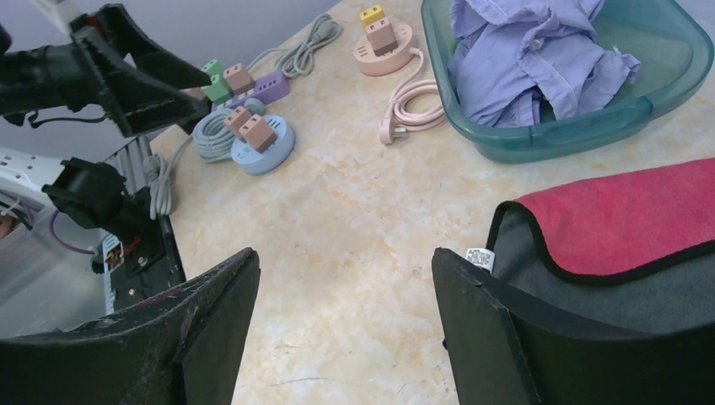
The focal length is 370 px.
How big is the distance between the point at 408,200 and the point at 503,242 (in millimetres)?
130

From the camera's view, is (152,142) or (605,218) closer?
(605,218)

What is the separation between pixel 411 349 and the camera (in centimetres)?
36.5

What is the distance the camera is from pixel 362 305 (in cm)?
41.0

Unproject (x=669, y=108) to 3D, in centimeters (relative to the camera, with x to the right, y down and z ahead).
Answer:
(28.5, -8.8, 33.0)

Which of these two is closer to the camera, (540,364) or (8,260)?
(540,364)

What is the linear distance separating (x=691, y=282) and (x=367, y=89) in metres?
0.490

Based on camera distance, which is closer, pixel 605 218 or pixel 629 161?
pixel 605 218

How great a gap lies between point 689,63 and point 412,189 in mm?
297

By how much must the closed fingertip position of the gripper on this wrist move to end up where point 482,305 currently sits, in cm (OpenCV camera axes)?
(3.6, 0.6, -5.5)

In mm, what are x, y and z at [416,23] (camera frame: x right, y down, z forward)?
(110, -339, 677)

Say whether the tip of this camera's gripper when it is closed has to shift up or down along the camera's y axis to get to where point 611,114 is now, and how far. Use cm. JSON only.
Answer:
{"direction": "up", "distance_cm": 10.4}

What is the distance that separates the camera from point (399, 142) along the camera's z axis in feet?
1.730

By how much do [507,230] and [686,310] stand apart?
15.6 centimetres

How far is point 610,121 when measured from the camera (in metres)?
0.337

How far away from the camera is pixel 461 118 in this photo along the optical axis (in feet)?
1.290

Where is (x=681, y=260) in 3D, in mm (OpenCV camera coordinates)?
(283, 48, 315)

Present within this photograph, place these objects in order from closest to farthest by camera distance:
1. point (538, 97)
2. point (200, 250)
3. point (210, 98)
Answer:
point (538, 97) < point (200, 250) < point (210, 98)

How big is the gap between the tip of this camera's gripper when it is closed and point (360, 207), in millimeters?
339

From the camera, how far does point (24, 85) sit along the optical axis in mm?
346

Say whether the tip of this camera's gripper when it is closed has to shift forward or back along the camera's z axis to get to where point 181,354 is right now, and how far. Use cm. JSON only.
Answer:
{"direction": "back", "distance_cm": 6.8}

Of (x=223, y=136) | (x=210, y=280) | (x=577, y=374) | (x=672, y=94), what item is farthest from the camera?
(x=223, y=136)

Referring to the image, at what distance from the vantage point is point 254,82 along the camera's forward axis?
705 millimetres

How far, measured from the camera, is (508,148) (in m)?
0.368

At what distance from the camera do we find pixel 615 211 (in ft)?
1.140

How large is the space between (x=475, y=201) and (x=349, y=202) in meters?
0.166

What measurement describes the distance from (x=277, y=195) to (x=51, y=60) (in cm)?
30.0
